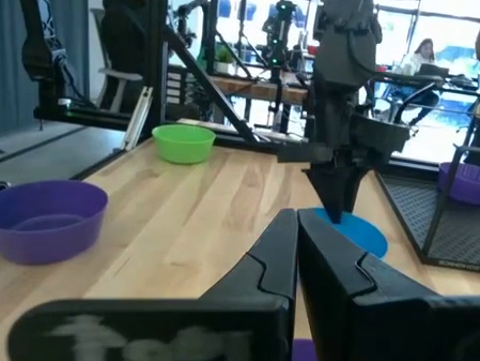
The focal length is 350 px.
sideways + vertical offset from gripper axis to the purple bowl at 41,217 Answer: 28.5 centimeters to the left, 14.3 centimeters down
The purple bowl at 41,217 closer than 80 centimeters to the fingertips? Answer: yes
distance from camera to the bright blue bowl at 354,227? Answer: about 43.0 centimeters
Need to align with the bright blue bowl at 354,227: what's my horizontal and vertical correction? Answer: 9.2 centimeters to the right, 16.4 centimeters down
